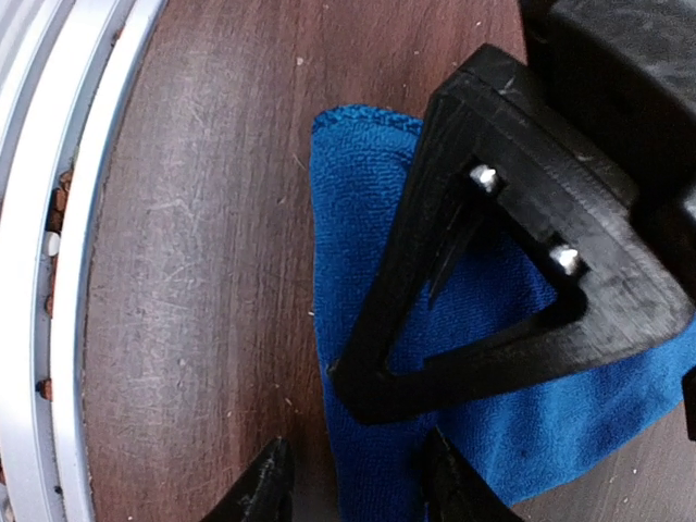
estimated depth of the metal rail located at (44, 162): 9.2 cm
the spot at pixel (315, 181) camera distance: 9.7 cm
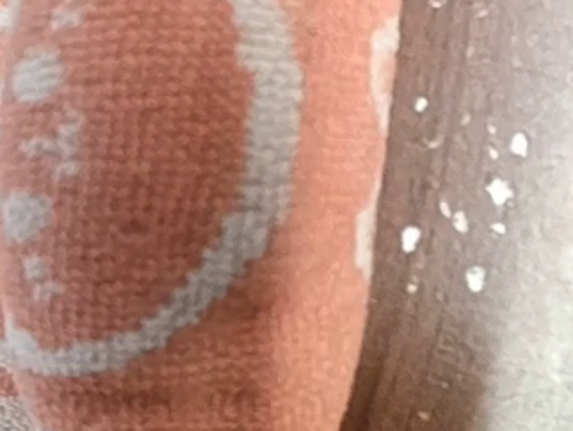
estimated depth of the orange towel located at (162, 262): 5.5 cm
the spot at pixel (436, 374) camera distance: 10.2 cm
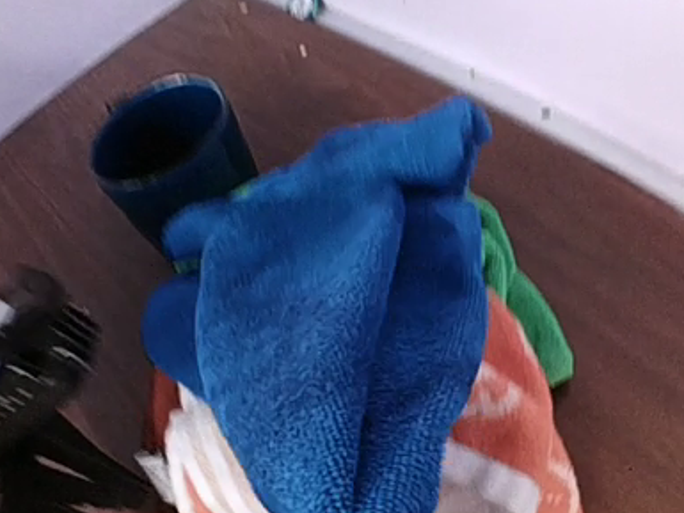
estimated depth of the rolled orange-and-white towel located at (517, 434): 18.8 cm
the royal blue towel located at (340, 327) camera distance: 15.6 cm
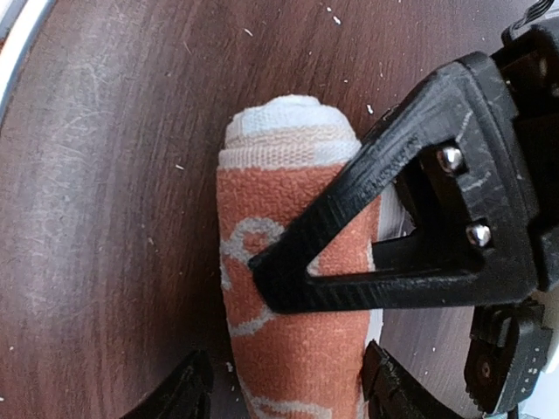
estimated depth of the spot at pixel (264, 49): 11.5 cm
the spot at pixel (74, 277) camera distance: 8.8 cm
